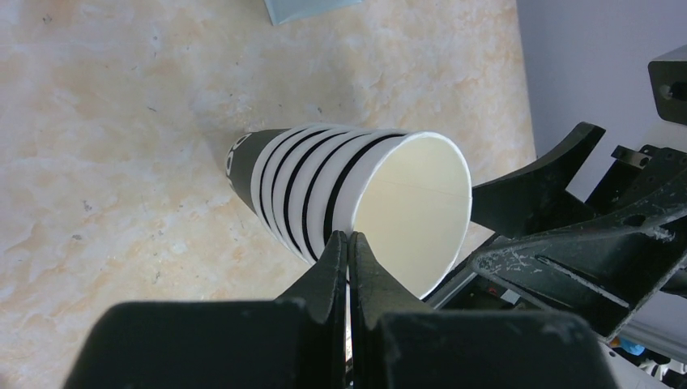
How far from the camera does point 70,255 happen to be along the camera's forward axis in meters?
0.271

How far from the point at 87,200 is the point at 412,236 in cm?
25.2

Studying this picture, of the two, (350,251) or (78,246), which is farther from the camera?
(78,246)

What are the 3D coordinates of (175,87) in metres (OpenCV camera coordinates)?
(-0.146, -0.091, 0.293)

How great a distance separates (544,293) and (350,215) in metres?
0.128

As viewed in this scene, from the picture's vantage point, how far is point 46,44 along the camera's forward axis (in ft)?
0.803

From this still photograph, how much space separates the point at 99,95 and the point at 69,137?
0.038 meters

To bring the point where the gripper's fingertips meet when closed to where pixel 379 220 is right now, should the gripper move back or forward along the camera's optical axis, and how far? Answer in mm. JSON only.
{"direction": "forward", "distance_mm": 66}

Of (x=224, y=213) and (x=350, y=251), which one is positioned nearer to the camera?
(x=350, y=251)

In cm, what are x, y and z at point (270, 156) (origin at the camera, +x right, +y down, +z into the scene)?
(-4.9, -2.4, 22.0)

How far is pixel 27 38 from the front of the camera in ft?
0.784

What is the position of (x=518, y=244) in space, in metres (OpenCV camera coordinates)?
(0.091, 0.027, 0.187)

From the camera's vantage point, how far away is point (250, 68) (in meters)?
0.325

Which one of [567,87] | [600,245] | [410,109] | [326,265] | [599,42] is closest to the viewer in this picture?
[326,265]

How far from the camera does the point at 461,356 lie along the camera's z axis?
30mm

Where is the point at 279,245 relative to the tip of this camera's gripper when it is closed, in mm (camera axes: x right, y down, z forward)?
(-74, 35, 222)

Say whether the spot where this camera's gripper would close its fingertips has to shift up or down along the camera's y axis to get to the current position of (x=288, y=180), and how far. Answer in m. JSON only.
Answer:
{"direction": "up", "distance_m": 0.027}

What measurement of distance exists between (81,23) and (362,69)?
0.830 ft

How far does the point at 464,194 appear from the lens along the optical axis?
0.191m

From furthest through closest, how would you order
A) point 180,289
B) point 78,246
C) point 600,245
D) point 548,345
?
point 180,289 → point 78,246 → point 600,245 → point 548,345

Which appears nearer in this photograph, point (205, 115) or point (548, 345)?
point (548, 345)

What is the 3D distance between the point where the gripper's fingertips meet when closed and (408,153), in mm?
66

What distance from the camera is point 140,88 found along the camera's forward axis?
0.279 m

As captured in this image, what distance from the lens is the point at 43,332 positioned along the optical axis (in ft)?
0.886

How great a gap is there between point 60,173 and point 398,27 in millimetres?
363

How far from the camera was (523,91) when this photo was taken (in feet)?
1.869

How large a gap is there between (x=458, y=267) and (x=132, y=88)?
1.580 ft
